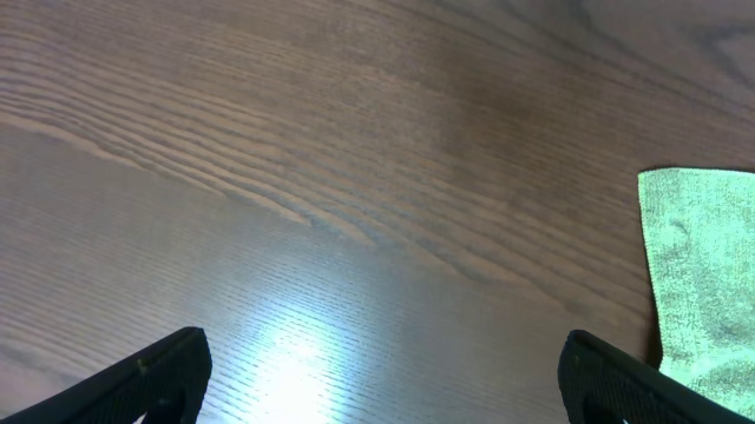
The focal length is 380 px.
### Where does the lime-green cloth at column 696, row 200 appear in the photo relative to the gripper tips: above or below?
above

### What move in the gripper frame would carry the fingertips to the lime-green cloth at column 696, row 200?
0.257 m right; 0.054 m down; 0.210 m forward

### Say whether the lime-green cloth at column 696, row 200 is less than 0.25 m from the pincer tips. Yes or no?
no

